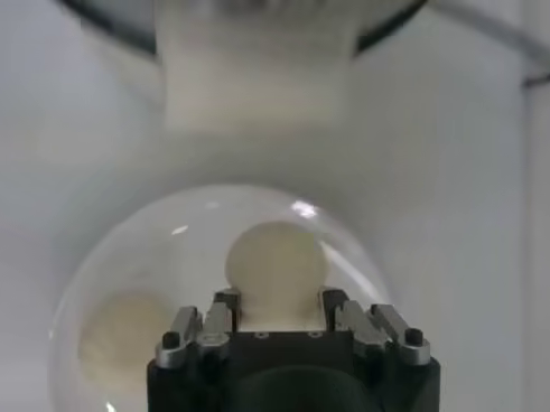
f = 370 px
Of the plate at pixel [70, 324] and pixel [525, 147], the camera is farther from pixel [525, 147].
The depth of pixel [355, 33] is 13.5 inches.
The camera's distance to pixel [148, 240] comes out to 12.4 inches.
From the viewpoint of this photo, pixel [111, 192] is 12.4 inches away.
The image puts pixel [154, 120] at a depth of 12.6 inches.
From where the picture was taken, pixel [222, 132] is about 12.8 inches away.
Pixel [391, 249] is at a depth of 13.8 inches.
